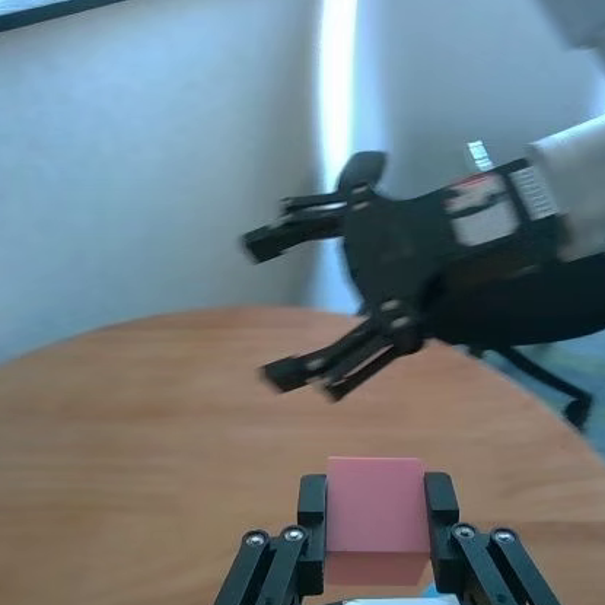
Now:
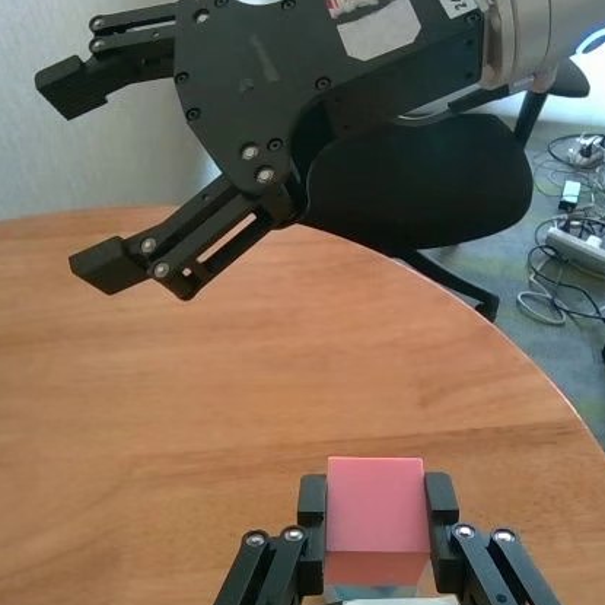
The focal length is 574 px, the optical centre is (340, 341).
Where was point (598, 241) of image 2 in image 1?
out of view
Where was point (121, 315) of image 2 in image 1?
[261, 398]
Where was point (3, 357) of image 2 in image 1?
[169, 425]
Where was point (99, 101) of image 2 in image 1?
[279, 253]
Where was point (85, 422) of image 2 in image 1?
[230, 483]
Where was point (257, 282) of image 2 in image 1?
hidden
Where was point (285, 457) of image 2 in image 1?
hidden
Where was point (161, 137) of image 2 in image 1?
hidden
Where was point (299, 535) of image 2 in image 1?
on the gripper
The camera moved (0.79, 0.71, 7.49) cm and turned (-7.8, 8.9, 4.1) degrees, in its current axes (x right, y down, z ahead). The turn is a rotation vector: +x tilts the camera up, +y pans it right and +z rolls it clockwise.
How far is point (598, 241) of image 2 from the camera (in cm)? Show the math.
Same point in image 1: out of view, so can't triangulate
Estimated depth ≈ 155.7 cm
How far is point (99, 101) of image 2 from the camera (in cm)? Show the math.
Same point in image 1: (279, 253)
Lens distortion: small
Without the rotation = (279, 253) rotated by (7.8, -8.9, -4.1) degrees = (174, 175)
Shift in x = 174 - 99 = 75 px
Pixels from centre = 174 - 340 = -166 px
Depth = (focal length · move right - pixels from centre · move ahead) / shift = (574 · 0.79 - (-166) · 7.49) / 75 = (453.46 - (-1243.34)) / 75 = 1696.8 / 75 = 22.6 cm
